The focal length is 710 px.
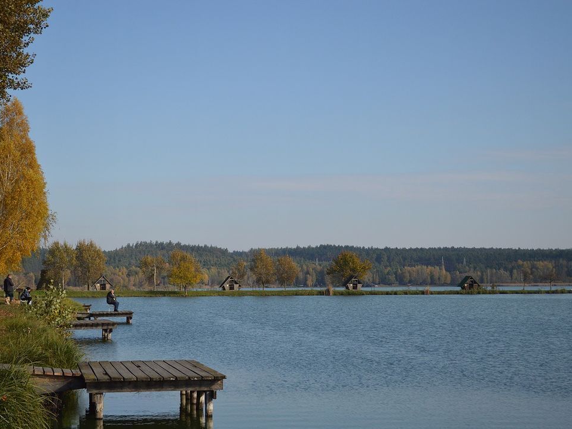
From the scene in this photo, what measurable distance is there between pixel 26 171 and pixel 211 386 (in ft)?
95.2

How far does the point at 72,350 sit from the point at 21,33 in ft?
26.3

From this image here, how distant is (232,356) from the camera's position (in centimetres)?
2841

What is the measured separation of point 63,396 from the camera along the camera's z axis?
56.9ft

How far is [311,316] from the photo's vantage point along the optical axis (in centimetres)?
5932

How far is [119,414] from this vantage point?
1634 centimetres

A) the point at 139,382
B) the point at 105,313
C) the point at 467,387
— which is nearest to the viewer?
the point at 139,382

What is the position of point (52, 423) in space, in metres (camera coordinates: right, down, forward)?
(-4.94, 4.42, 14.93)

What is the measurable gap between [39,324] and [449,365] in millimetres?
14983

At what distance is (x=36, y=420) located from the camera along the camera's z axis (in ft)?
38.5

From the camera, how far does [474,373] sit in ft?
82.1

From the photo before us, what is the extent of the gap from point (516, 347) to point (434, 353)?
5.27 meters

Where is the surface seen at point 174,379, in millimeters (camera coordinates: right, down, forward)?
(-2405, 3563, 15311)

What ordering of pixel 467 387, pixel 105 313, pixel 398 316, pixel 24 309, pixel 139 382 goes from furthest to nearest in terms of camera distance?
pixel 398 316 > pixel 105 313 > pixel 24 309 > pixel 467 387 > pixel 139 382

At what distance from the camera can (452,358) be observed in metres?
29.2

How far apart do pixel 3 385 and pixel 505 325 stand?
42498 mm

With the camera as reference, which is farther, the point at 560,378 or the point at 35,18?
the point at 560,378

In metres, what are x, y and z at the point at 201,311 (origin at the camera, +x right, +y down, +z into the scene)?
(-8.00, 9.22, 67.16)

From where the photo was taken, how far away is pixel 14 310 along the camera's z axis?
101ft

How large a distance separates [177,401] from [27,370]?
5.25 m

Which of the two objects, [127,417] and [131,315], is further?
[131,315]

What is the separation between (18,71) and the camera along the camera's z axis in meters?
17.4
